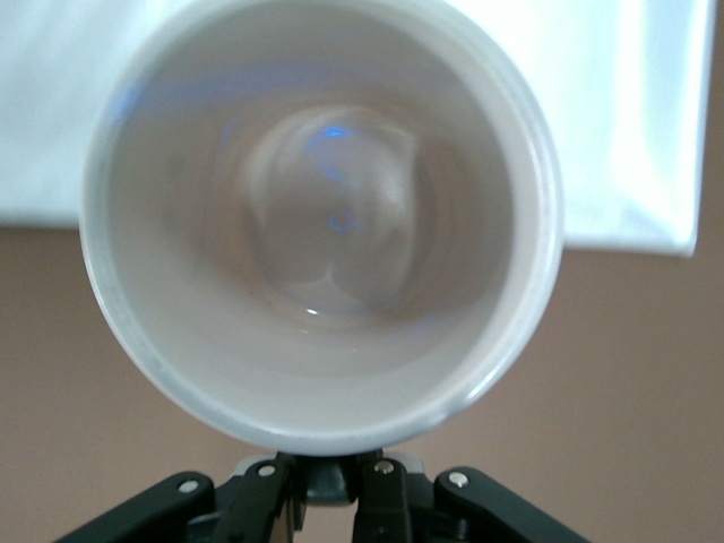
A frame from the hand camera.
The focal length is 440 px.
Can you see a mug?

Yes.

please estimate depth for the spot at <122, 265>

The scene depth at the spot at <122, 265> is 8.9 centimetres.

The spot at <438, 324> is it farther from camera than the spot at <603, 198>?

No.

